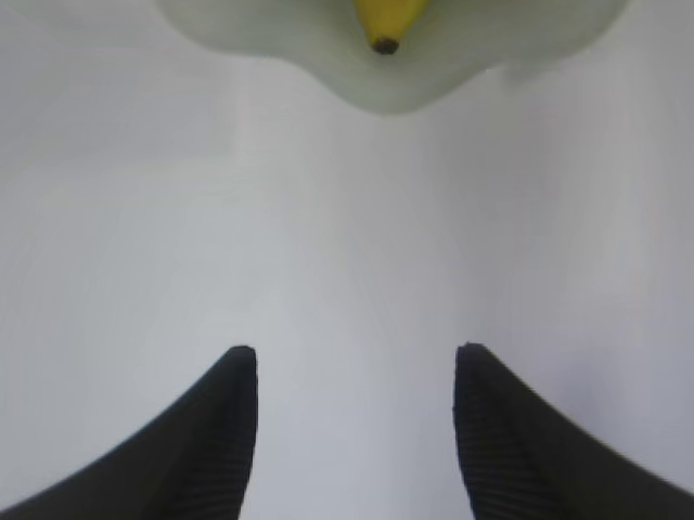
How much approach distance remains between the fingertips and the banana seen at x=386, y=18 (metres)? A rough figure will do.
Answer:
0.12 m
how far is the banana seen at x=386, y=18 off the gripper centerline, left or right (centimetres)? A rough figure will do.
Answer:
1 cm right
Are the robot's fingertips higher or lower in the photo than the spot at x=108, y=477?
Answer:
higher
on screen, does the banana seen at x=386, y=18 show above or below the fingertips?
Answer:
above
